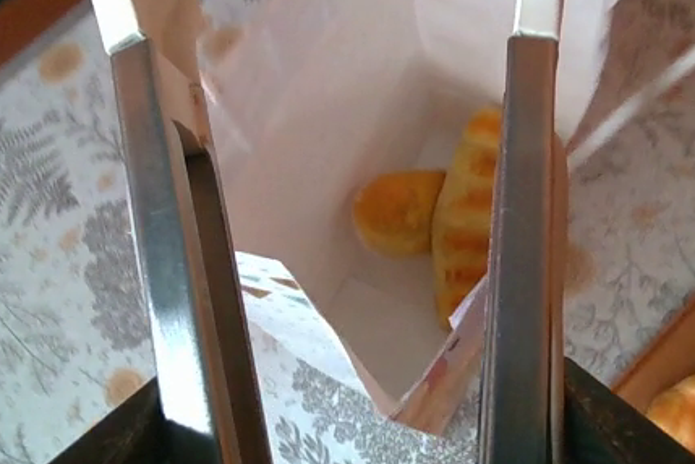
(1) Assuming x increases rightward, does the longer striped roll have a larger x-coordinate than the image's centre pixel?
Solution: yes
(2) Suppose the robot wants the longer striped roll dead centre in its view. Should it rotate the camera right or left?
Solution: right
